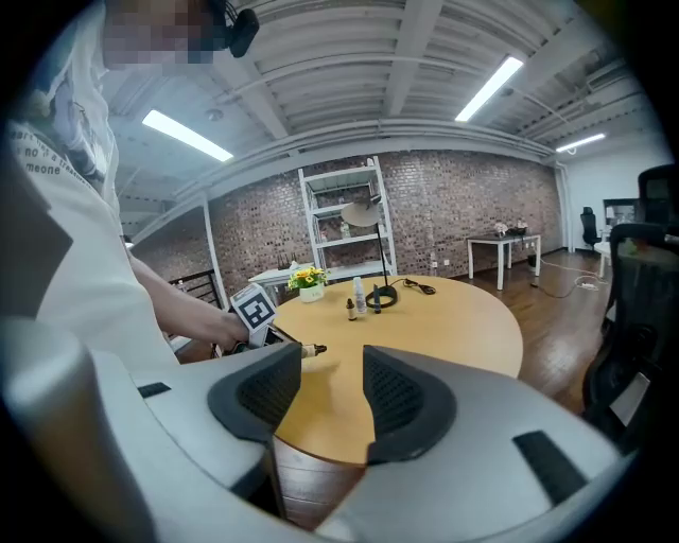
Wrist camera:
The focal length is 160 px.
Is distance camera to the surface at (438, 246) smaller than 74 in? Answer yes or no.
No
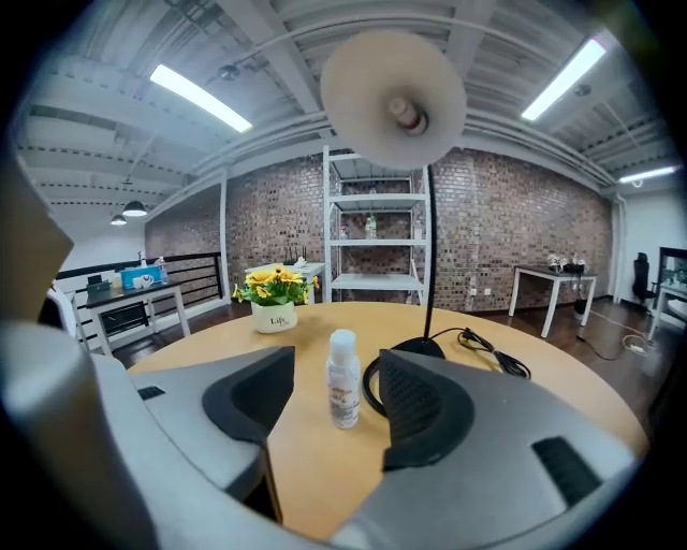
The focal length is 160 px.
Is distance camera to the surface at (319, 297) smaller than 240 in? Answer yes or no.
Yes
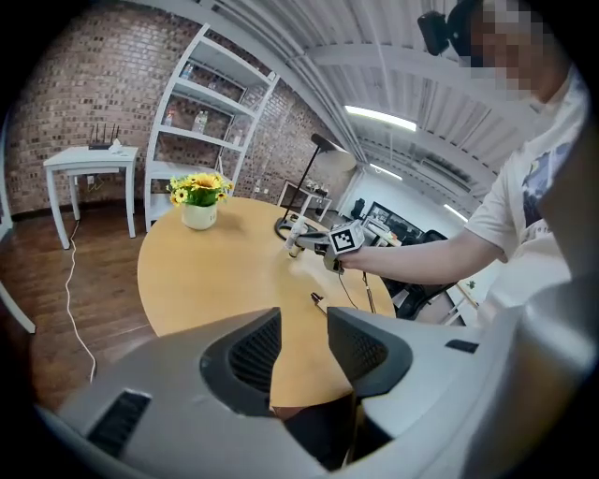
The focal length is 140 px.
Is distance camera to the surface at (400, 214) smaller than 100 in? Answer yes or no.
No
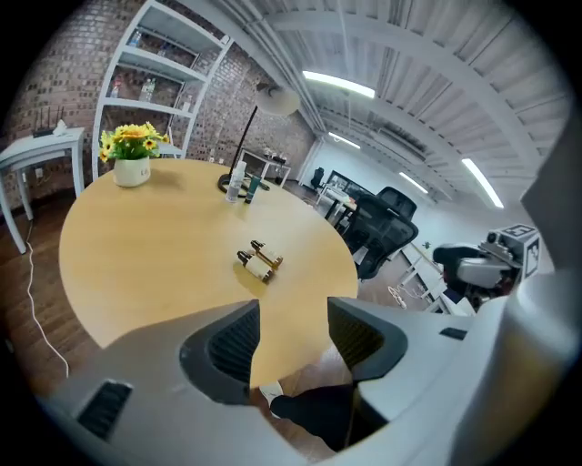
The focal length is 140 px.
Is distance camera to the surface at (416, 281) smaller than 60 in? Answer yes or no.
No
